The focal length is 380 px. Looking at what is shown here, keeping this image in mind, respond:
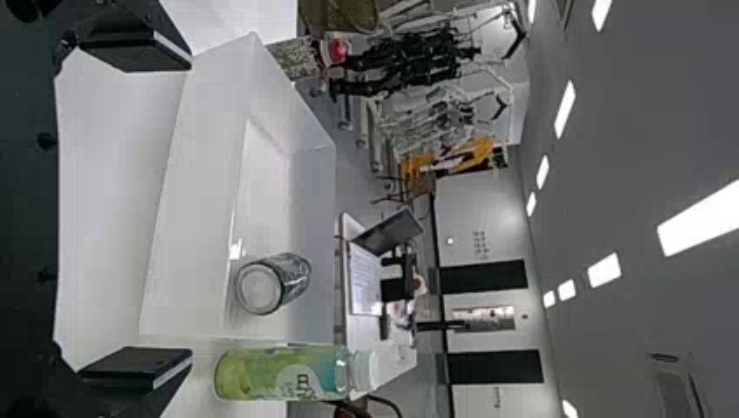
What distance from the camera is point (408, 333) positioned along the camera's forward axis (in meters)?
1.973

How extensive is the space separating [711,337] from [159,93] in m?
3.550

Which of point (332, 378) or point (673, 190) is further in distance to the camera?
point (673, 190)

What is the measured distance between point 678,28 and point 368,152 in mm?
2946

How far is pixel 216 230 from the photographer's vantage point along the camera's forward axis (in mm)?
362

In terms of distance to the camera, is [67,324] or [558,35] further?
[558,35]

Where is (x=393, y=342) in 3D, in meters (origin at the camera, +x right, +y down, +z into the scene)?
(0.082, 0.606, 1.694)

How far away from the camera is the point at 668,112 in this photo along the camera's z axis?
294.6cm

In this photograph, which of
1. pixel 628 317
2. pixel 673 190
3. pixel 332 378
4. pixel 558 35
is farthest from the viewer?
pixel 558 35

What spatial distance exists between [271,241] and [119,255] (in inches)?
10.10

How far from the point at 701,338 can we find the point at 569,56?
3596 millimetres

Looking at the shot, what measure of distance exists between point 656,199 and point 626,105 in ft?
3.173

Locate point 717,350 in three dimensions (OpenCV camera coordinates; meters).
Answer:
(2.353, 0.988, 2.585)

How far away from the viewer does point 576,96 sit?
474.5 centimetres

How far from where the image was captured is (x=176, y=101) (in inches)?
16.78

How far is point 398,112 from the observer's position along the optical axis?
16.545 ft

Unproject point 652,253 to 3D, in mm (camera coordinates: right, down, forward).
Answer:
(2430, 403, 3277)

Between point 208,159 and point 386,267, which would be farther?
point 386,267

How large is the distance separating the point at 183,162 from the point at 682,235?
11.461 ft

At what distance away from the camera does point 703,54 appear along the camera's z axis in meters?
2.533

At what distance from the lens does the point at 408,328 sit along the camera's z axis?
1982mm

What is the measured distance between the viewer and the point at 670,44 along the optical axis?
2.848 m

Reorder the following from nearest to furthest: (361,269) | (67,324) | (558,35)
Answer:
(67,324), (361,269), (558,35)
